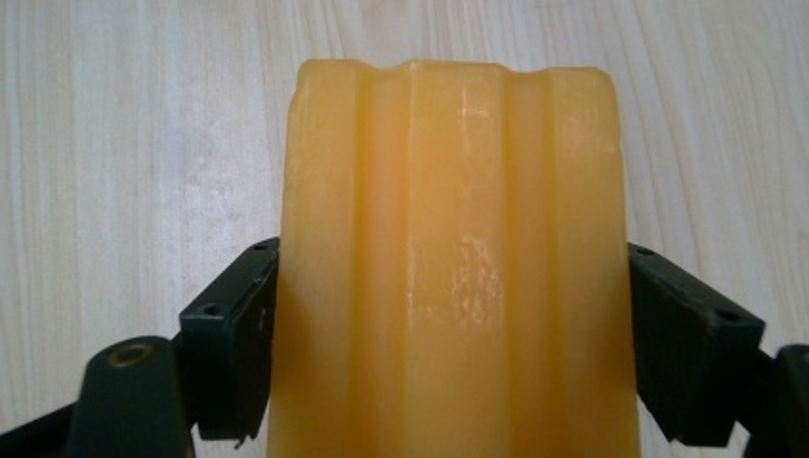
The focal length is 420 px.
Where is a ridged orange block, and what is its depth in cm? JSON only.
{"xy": [453, 344], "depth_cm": 7.2}
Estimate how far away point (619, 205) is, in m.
0.079
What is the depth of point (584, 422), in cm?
7.3
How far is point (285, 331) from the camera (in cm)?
7.6
